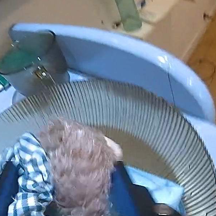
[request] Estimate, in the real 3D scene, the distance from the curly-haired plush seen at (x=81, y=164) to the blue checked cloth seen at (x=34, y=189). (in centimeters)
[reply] roughly 2.4 centimeters
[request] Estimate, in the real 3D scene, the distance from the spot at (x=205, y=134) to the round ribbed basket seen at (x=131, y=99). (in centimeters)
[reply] roughly 10.0 centimeters
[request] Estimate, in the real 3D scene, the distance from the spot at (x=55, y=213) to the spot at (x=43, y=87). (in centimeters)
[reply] roughly 23.8 centimeters
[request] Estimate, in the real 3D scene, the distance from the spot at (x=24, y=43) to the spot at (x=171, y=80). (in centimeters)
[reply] roughly 27.3 centimeters
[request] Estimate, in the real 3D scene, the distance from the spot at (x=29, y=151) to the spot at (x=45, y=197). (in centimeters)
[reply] roughly 2.5 centimeters
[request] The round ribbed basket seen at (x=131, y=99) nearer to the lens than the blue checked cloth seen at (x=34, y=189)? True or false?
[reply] false
